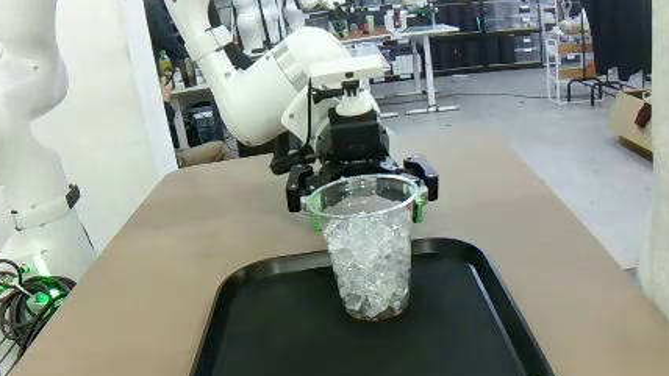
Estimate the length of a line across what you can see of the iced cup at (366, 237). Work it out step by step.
True size ≈ 13.5 cm
Endpoints: (366, 175), (366, 319)
Apparent size = 319 − 175 = 144 px
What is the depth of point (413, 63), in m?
5.495
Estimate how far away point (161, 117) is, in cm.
208.2
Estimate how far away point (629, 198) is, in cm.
269.5
